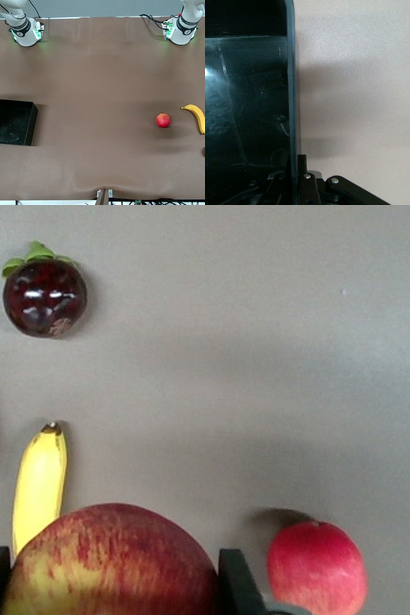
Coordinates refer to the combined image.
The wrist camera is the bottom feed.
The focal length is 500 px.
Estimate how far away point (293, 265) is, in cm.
39.7
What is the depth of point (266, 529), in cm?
42.9
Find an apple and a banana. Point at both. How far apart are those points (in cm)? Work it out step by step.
Apple: pixel (116, 565), depth ~ 12.7 cm
Banana: pixel (38, 485), depth ~ 38.3 cm
Difference in the image plane ~ 7.8 cm
Depth difference = 38.3 - 12.7 = 25.6 cm
Total distance = sqrt(difference in the image plane**2 + depth difference**2) = sqrt(7.8**2 + 25.6**2) = 26.8 cm
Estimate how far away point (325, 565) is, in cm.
36.5
